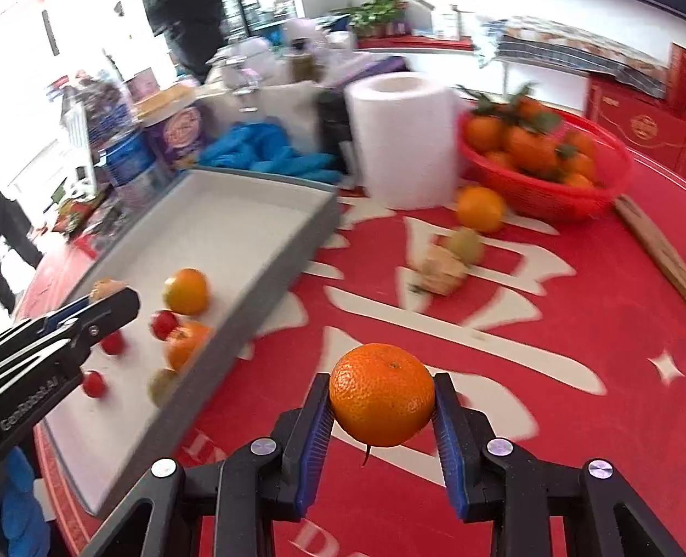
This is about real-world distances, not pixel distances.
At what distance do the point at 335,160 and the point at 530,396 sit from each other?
262mm

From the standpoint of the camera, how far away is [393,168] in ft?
0.819

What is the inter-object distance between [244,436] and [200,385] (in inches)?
1.59

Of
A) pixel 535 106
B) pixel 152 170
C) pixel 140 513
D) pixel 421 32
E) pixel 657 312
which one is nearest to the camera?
pixel 140 513

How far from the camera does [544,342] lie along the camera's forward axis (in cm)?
17.3

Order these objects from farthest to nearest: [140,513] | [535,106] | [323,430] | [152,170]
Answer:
[152,170]
[535,106]
[323,430]
[140,513]

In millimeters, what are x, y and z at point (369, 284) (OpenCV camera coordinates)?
(18, 4, 231)

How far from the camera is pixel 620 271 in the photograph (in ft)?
0.624

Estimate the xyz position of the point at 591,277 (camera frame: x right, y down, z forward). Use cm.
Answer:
(17.5, -0.3, 19.3)

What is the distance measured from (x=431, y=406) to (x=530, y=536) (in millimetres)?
59

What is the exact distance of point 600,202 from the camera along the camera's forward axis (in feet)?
0.641

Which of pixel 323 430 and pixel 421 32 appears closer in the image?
pixel 323 430

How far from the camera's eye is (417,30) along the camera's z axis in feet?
4.719

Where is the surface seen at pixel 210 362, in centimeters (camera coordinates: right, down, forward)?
(-8.0, 4.9, 18.8)

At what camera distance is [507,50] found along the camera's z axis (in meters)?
1.050

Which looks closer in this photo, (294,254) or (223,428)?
(223,428)

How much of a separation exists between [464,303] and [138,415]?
238mm

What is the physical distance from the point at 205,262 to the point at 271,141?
0.138 m

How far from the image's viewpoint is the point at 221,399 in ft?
0.638

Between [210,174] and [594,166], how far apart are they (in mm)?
378

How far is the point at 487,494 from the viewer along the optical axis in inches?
2.37

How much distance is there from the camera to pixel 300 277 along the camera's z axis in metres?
0.249
